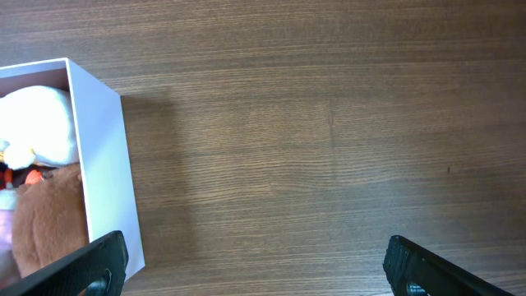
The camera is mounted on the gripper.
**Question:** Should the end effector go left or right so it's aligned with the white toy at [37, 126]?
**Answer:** left

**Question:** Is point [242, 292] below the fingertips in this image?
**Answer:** yes

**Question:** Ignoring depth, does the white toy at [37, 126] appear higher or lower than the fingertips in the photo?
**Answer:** higher

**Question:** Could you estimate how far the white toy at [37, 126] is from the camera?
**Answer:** ~21.9 cm

